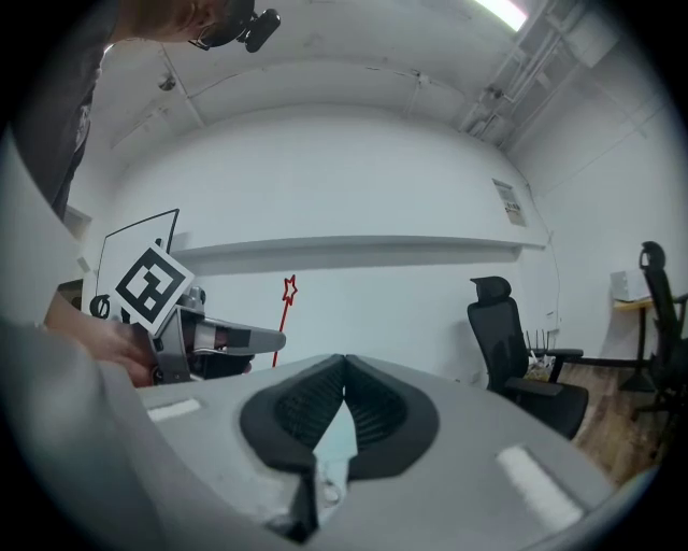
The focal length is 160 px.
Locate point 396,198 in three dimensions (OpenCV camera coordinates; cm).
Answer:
(35.8, -52.6, 104.8)

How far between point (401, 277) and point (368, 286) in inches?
9.94

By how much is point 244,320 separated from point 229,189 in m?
0.938

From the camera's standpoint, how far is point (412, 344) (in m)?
1.014

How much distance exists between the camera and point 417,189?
1.089m

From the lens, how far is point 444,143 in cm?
129.0

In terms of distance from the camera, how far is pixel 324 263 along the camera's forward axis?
1.077m

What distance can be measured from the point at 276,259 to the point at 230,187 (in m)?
0.662

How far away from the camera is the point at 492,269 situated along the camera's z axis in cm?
120.0

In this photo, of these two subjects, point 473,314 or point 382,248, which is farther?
point 382,248

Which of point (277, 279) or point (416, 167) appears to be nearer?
point (277, 279)

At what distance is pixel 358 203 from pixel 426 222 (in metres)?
0.486

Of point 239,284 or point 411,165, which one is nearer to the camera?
point 239,284

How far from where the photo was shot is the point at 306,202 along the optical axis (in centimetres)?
98.0

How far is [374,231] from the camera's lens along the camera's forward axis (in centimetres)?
97.7

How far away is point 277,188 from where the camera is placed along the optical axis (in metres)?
0.987

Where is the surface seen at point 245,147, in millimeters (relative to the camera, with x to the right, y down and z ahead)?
(-849, -1079, 1056)
